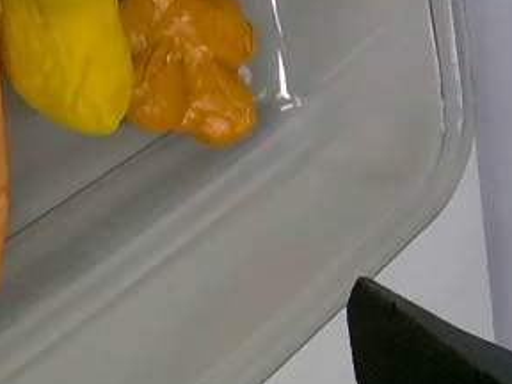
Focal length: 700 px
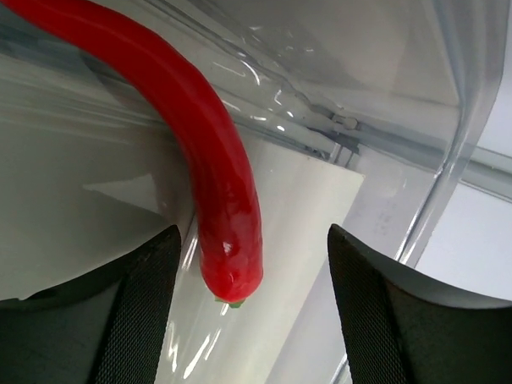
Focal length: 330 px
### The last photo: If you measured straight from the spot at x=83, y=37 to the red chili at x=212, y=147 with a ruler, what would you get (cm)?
4.8cm

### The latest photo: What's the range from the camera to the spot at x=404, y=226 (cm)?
31.8cm

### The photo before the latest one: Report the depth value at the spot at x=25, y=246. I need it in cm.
28.7cm

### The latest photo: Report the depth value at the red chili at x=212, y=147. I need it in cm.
11.3cm

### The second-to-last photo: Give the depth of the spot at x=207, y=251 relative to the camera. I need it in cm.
36.4cm

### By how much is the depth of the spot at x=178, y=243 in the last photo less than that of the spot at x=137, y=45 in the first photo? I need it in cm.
14.3cm

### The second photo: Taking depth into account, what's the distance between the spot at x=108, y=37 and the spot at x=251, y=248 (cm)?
9.8cm

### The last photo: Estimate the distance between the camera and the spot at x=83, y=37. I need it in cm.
8.0cm

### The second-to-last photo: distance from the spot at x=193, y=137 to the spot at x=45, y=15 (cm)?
12.3cm

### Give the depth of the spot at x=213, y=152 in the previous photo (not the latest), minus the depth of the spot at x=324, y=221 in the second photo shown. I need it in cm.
6.3cm

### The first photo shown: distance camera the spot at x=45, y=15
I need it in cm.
23.1cm

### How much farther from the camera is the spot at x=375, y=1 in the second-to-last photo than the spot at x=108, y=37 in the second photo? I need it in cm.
33.7cm

